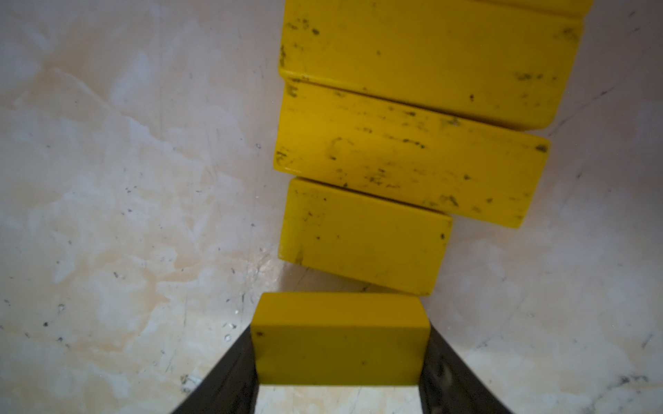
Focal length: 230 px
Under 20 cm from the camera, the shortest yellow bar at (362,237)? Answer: yes
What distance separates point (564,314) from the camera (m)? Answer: 0.100 m
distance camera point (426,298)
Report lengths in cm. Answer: 10.4 cm
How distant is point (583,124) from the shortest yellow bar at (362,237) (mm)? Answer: 92 mm
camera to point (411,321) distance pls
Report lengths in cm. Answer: 8.2 cm
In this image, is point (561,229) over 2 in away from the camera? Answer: yes
